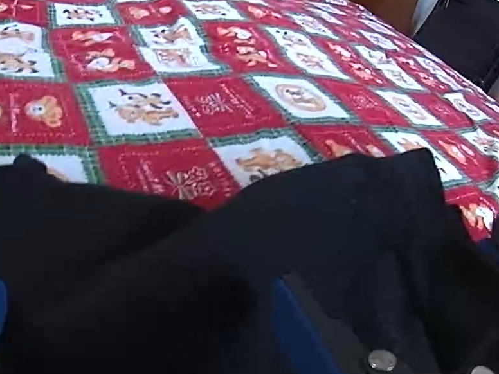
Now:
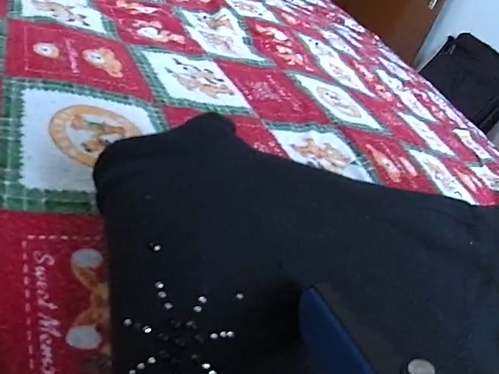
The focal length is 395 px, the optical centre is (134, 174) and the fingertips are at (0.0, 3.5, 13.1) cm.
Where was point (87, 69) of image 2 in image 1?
[26, 125]
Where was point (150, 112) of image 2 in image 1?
[84, 158]
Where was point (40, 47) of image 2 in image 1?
out of view
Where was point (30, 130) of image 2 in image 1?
out of view
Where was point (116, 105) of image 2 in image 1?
[49, 158]
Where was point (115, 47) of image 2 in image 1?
[60, 92]
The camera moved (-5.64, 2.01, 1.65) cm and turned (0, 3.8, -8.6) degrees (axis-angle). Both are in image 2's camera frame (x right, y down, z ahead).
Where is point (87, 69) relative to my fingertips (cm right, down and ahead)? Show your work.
In image 1: (26, 125)
Lens distortion: small
Without the rotation = (26, 125) rotated by (0, -3.8, 8.6) degrees = (6, 106)
Parallax in x = 6 - 87 = -81 px
Pixels from centre = 6 - 134 = -128 px
Depth = (focal length × move right - pixels from centre × move ahead) / parallax = (395 × (-5.64) - (-128) × 1.65) / (-81) = (-2227.8 - (-211.2)) / (-81) = -2016.6 / (-81) = 24.9 cm
Right of the camera ≈ -3.1 cm
Down from the camera ≈ -6.8 cm
From the fingertips = (right, down, depth) - fingertips = (-3.1, -6.8, 24.9) - (0.0, 3.5, 13.1) = (-3.1, -10.3, 11.8) cm
Between the fingers? no
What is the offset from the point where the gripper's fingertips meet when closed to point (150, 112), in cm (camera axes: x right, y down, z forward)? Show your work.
In image 1: (84, 158)
Lens distortion: small
Without the rotation = (84, 158) rotated by (0, -3.8, 8.6) degrees = (60, 148)
Parallax in x = 60 - 150 = -90 px
Pixels from centre = 60 - 134 = -74 px
Depth = (focal length × move right - pixels from centre × move ahead) / parallax = (395 × (-5.64) - (-74) × 1.65) / (-90) = (-2227.8 - (-122.1)) / (-90) = -2105.7 / (-90) = 23.4 cm
Right of the camera = (x - centre x) × depth / focal length = (150 - 134) × 23.4 / 395 = 0.9 cm
Down from the camera = (y - centre y) × depth / focal length = (112 - 174) × 23.4 / 395 = -3.7 cm
From the fingertips = (right, down, depth) - fingertips = (0.9, -3.7, 23.4) - (0.0, 3.5, 13.1) = (0.9, -7.2, 10.3) cm
Between the fingers? no
